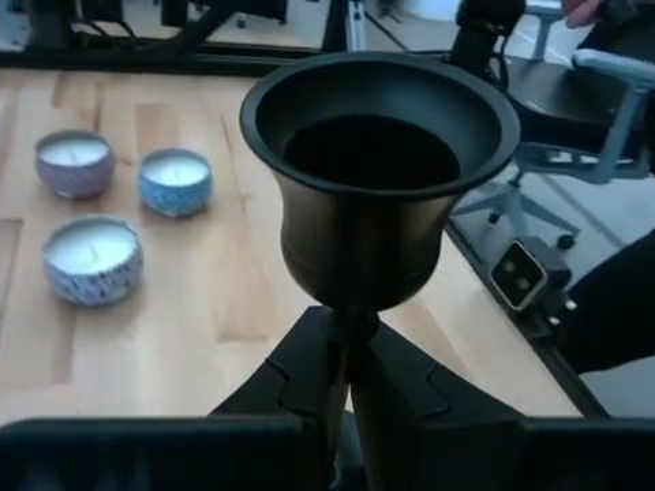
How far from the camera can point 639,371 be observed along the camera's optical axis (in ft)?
4.47

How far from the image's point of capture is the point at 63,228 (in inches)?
11.36

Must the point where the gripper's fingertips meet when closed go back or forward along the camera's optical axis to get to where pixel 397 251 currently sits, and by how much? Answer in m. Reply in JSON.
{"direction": "back", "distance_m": 0.036}

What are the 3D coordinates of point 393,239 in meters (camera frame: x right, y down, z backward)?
(0.010, -0.001, -0.071)

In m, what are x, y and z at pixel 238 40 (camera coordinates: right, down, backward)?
(-0.136, -0.311, -0.663)

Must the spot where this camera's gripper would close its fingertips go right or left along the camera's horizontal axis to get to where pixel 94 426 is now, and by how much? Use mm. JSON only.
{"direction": "left", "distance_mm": 21}

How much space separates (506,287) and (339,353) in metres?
0.30

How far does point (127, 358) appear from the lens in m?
0.27

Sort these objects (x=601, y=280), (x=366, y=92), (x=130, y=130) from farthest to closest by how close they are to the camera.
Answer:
(x=601, y=280) > (x=130, y=130) > (x=366, y=92)

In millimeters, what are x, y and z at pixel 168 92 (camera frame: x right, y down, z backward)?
(-195, -188, -530)

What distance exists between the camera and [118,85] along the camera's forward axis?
0.52 metres

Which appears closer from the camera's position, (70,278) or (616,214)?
(70,278)

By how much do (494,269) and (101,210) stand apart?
0.33 m

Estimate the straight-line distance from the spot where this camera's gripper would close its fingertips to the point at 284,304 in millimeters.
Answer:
222

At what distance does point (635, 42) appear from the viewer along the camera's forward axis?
1408 mm

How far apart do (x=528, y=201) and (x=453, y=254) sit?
5.391 ft

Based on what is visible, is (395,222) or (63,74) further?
(63,74)

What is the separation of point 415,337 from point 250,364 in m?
0.12

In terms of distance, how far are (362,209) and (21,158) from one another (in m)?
0.43

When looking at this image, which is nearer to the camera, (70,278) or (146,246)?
(70,278)

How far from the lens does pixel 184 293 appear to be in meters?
0.32

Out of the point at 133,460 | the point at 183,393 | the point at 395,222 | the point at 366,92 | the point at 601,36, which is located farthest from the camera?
the point at 601,36

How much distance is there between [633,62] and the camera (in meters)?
1.24

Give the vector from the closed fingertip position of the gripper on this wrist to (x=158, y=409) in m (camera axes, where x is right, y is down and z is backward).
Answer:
(-0.101, 0.076, -0.141)

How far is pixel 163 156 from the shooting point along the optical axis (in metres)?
0.38

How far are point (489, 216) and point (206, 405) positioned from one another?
1.85 m

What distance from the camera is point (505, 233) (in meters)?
1.88
